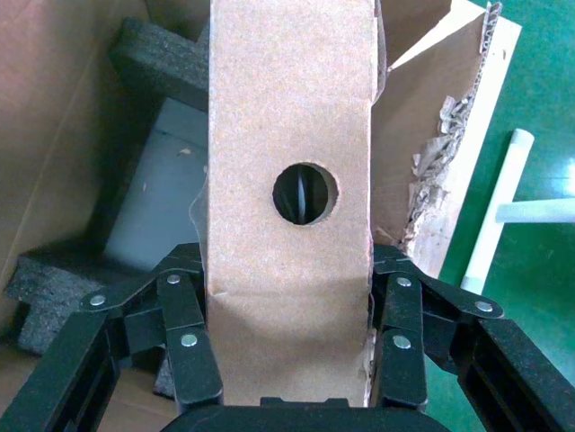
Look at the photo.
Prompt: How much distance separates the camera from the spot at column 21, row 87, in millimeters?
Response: ~272 millimeters

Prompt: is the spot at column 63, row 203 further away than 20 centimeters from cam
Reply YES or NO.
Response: YES

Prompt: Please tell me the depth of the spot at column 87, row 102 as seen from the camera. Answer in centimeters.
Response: ~37.1 centimeters

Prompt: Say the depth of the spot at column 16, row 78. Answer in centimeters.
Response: ~26.4 centimeters

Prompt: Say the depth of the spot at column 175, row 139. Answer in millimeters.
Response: ~489 millimeters

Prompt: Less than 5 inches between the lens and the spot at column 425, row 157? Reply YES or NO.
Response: NO

